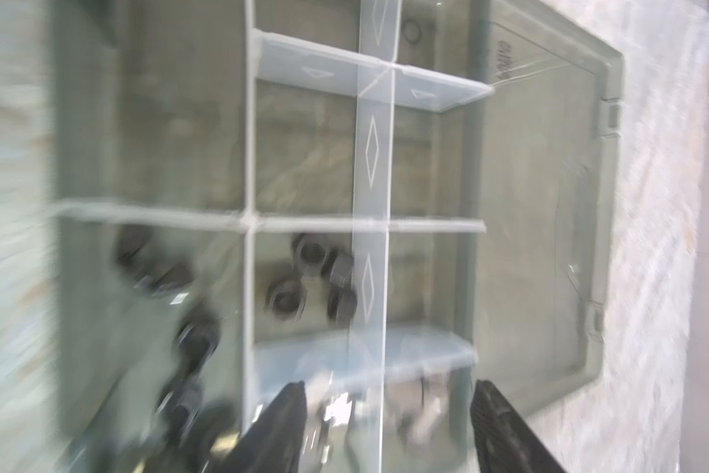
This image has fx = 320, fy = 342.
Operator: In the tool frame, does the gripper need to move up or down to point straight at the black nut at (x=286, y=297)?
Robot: down
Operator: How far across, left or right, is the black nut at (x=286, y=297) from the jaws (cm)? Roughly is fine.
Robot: left: 6 centimetres
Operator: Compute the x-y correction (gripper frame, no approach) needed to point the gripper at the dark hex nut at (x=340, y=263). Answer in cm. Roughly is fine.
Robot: left: 3 centimetres, down: 3 centimetres
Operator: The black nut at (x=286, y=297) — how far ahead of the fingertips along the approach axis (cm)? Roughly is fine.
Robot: 9 centimetres
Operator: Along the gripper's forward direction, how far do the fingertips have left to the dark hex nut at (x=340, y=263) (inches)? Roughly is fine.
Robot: 4 inches
